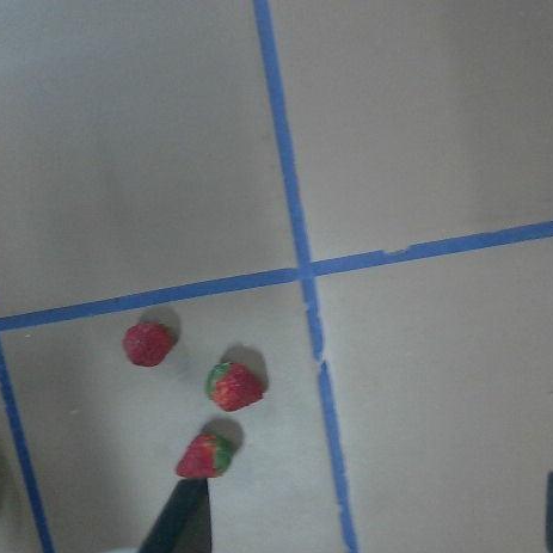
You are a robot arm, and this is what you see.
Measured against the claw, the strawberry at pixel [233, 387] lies left.
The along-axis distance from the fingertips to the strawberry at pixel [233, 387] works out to 7.9 inches.
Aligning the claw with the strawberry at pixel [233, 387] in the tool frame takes 3.1 inches to the left and 1.1 inches down.
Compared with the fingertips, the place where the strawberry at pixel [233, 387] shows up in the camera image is higher.
